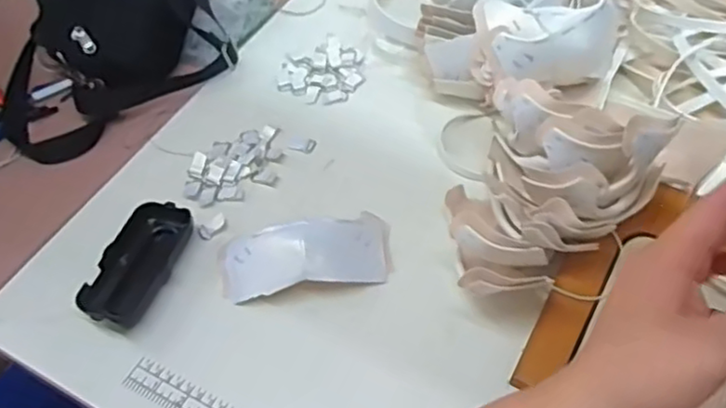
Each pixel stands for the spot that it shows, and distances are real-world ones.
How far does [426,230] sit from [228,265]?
0.547 ft

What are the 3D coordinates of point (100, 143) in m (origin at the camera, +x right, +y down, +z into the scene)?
(-0.262, -0.060, 0.678)

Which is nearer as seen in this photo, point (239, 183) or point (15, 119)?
point (239, 183)

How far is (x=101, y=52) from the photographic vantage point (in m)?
0.698

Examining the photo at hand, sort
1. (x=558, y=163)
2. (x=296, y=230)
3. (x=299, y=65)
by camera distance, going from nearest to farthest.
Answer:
(x=558, y=163) < (x=296, y=230) < (x=299, y=65)

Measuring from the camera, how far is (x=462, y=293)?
1.711 feet

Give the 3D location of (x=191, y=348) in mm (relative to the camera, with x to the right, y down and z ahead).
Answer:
(-131, 111, 511)

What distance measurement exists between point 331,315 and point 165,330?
13.0 centimetres

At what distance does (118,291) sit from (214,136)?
6.94 inches

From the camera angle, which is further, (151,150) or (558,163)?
(151,150)

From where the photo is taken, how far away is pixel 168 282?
54.7 cm

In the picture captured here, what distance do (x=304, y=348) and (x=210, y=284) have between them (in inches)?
3.95

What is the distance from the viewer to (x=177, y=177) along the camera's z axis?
60.9cm

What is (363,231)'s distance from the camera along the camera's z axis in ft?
1.788

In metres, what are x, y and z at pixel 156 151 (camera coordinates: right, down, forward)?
(-0.194, -0.049, 0.637)

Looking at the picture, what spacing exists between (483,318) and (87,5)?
0.521 metres

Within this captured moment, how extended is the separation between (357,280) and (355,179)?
113 mm

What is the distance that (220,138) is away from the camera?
63.7cm

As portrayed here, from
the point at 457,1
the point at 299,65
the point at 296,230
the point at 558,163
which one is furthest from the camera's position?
the point at 299,65

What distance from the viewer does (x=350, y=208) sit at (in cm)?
57.8

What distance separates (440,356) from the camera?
0.485 meters

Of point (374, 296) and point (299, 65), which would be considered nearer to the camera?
point (374, 296)

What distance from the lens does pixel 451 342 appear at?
494 millimetres
